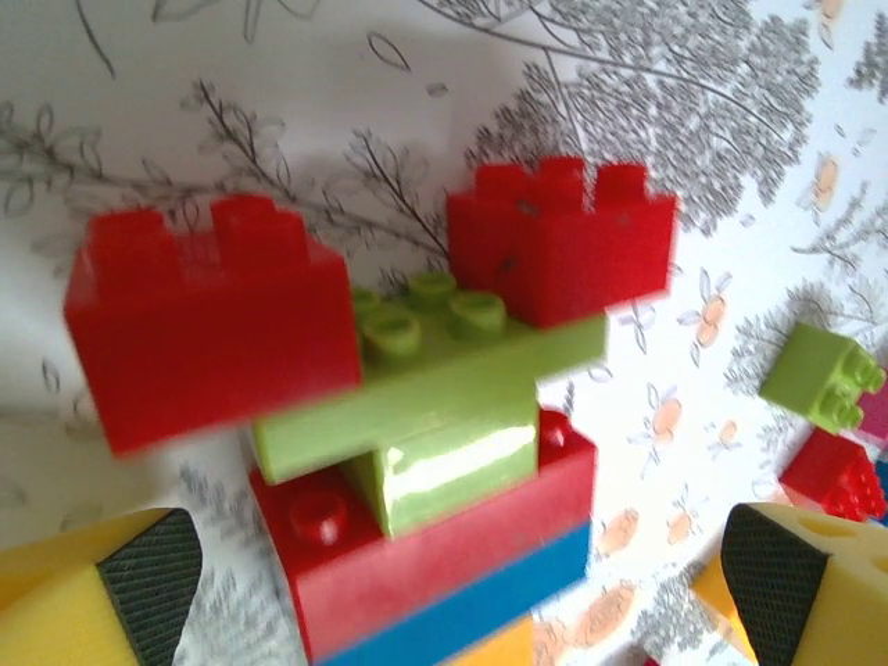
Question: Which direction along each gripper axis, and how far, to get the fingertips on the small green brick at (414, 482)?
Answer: 0.3 inches left, then 0.5 inches up, then 0.1 inches back

